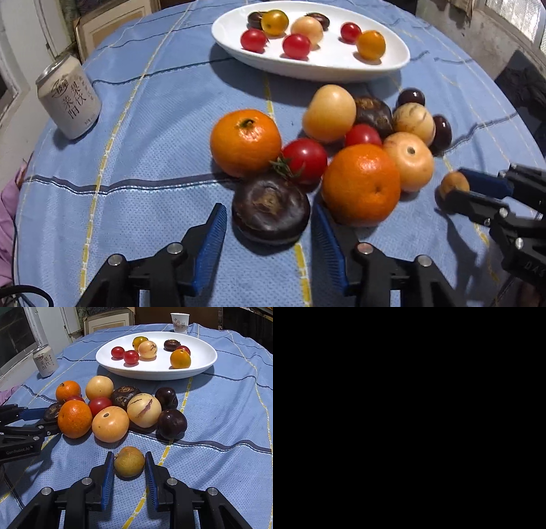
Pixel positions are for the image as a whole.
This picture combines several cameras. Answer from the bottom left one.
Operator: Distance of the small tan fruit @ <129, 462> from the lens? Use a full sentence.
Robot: From the viewpoint of this photo, the small tan fruit @ <129, 462> is 11.2 cm away.
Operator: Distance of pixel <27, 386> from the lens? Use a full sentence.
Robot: From the viewpoint of this photo, pixel <27, 386> is 31.3 cm away.
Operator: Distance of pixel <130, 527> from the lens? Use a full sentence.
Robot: From the viewpoint of this photo, pixel <130, 527> is 8.9 cm away.
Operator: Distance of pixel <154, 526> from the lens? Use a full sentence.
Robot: From the viewpoint of this photo, pixel <154, 526> is 8.8 cm away.
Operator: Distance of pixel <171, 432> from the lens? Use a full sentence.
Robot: From the viewpoint of this photo, pixel <171, 432> is 13.6 cm away.
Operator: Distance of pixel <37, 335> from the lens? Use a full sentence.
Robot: From the viewpoint of this photo, pixel <37, 335> is 92.0 cm away.
